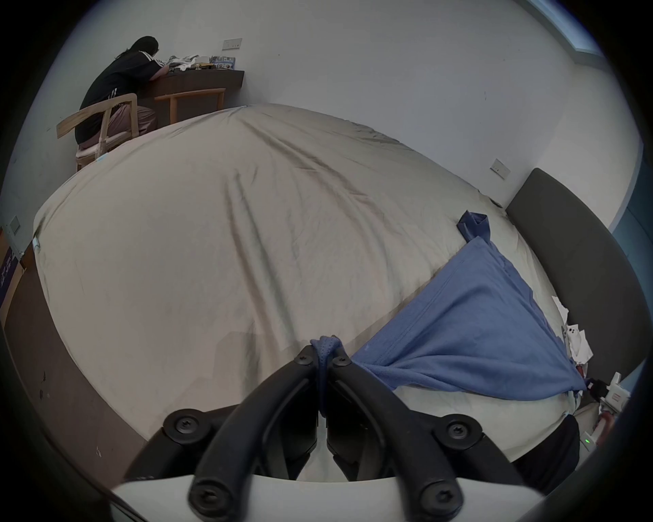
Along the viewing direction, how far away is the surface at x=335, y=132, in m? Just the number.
0.693
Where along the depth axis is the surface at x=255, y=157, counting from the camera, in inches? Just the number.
13.7
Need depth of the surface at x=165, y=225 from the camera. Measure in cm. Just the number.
18.2
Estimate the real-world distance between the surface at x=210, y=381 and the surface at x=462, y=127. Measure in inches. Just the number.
61.8
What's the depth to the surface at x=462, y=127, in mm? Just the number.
857
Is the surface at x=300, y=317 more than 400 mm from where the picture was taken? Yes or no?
no
